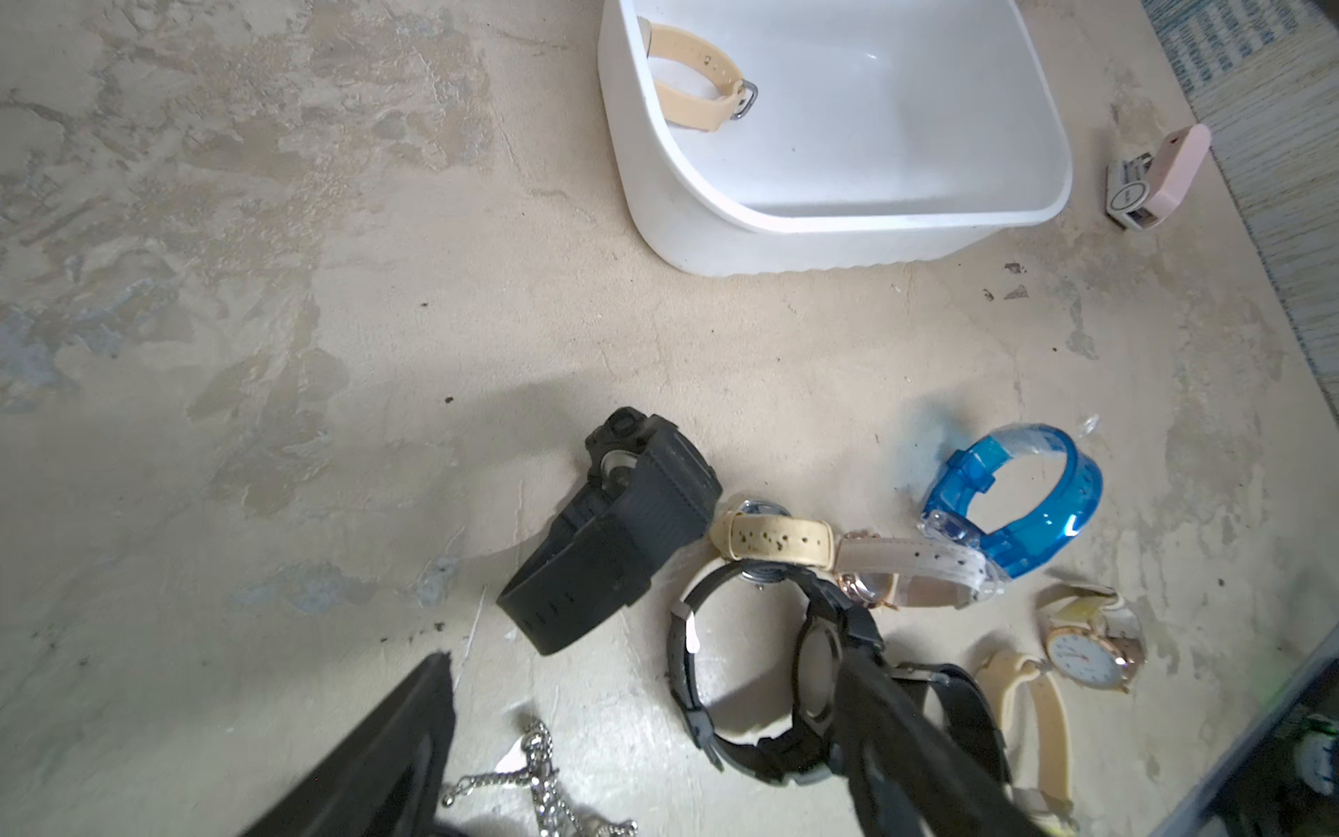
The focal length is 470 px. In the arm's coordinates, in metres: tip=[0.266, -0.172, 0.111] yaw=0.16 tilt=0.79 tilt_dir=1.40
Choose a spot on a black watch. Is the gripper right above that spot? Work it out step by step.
Black watch: at (616, 536)
Where the gripper would land: (608, 639)
Offset right in the picture: about 0.000 m
Offset up in the picture: about 0.025 m
Picture right, in the arm's axes = (cos(yaw), sin(yaw)) = (cos(0.16), sin(0.16)) = (0.987, 0.159)
Picture up, in the arm's axes = (-sin(yaw), cos(yaw)) = (-0.159, 0.987)
Move = offset right * picture right + offset up * picture up = 0.000 * (0.987, 0.159) + 0.025 * (-0.159, 0.987) = (-0.004, 0.025) m
Goal = tip + move = (0.266, -0.172) + (-0.004, 0.025) = (0.262, -0.147) m
Length of the move = sqrt((-0.004)^2 + 0.025^2) = 0.025 m
Lined up (within 0.02 m)? 0.025 >= 0.02, so no
